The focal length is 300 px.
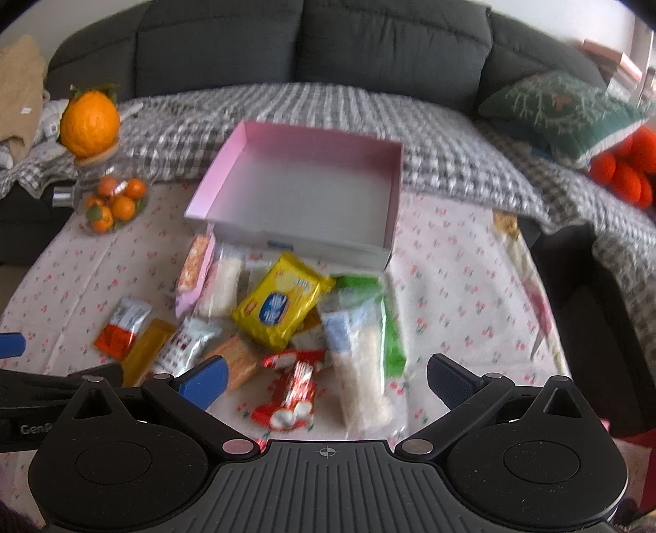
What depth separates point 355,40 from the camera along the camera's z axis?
2.215ft

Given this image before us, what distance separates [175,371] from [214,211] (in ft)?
0.776

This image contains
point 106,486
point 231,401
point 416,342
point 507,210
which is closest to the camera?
point 106,486

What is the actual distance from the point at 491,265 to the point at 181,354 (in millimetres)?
396

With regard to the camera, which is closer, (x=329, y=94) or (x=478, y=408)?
(x=478, y=408)

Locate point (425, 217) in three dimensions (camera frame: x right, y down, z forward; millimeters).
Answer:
(149, -100, 446)

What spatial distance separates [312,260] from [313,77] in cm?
70.4

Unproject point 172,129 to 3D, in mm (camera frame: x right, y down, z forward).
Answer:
(-293, -289, 472)

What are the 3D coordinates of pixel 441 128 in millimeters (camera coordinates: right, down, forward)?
(256, -349, 598)

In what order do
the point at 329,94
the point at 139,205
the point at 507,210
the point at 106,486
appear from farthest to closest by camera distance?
the point at 329,94, the point at 507,210, the point at 139,205, the point at 106,486

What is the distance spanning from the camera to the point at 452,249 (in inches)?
15.78

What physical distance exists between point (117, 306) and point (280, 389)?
233mm

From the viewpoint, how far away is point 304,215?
0.391m

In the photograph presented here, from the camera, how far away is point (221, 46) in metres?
0.699

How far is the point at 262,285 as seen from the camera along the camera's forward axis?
28.5cm

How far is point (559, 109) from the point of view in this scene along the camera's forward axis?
0.480 metres

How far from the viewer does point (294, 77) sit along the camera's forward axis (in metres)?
0.783

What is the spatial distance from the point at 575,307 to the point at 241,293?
66.7 centimetres

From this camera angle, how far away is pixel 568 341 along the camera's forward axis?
504 millimetres

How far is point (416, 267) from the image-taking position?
0.370 metres

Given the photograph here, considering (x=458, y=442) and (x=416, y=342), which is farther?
(x=416, y=342)

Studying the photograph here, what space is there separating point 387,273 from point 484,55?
88.3 cm

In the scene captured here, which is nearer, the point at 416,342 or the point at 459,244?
the point at 416,342
